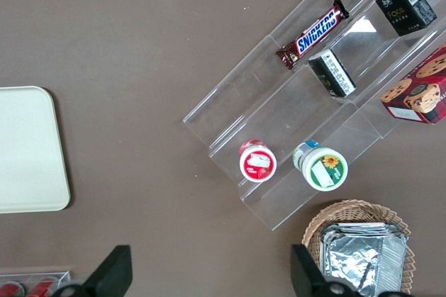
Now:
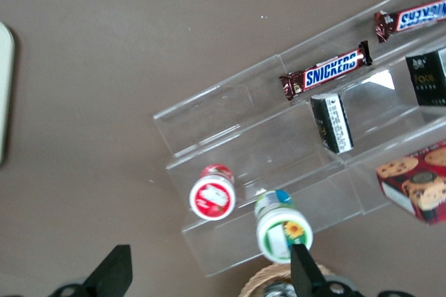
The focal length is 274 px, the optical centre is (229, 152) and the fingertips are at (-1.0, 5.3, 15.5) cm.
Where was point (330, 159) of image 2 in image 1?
[340, 104]
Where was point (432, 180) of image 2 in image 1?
[425, 88]
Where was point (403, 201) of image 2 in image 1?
[409, 114]
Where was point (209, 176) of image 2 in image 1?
[249, 147]
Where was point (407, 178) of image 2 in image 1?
[406, 95]
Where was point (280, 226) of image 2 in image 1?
[319, 161]
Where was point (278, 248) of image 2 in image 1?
[324, 179]
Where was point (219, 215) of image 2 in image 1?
[268, 174]
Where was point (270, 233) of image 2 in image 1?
[314, 170]
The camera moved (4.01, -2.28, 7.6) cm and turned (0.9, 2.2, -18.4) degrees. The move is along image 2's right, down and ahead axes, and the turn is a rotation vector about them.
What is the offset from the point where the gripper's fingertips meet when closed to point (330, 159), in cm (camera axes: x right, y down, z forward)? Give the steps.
Same point in image 1: (340, 104)
Lens distortion: small, but there's too little parallax to triangulate reliably
Depth by eye ≈ 37.3 cm
Right of the camera = (x - centre x) · depth / focal length = (330 - 229) · 37.3 / 274 = 13.7 cm
Down from the camera = (y - centre y) · depth / focal length = (159 - 152) · 37.3 / 274 = 1.0 cm
From the fingertips = (right, down, depth) - fingertips = (13.7, 1.0, 37.3) - (-1.0, 5.3, 15.5) = (14.7, -4.3, 21.8) cm
Between the fingers? no
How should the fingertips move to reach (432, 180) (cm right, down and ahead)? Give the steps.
Same point in image 1: (425, 88)
Lens distortion: small
Corrected for the turn = (425, 88) rotated by (-0.9, -2.2, 18.4) degrees = (418, 156)
Shift in y = 156 - 180 = -24 px
Pixels from centre = 156 - 152 = 4 px
Depth = (focal length · move down - pixels from centre · move ahead) / shift = (274 · (-2.28) - 4 · 7.6) / (-24) = (-624.72 - 30.4) / (-24) = -655.12 / (-24) = 27.3 cm
Right of the camera ≈ 20.4 cm
Down from the camera ≈ 2.8 cm
From the fingertips = (right, down, depth) - fingertips = (20.4, 2.8, 27.3) - (-1.0, 5.3, 15.5) = (21.4, -2.5, 11.8) cm
Between the fingers? no
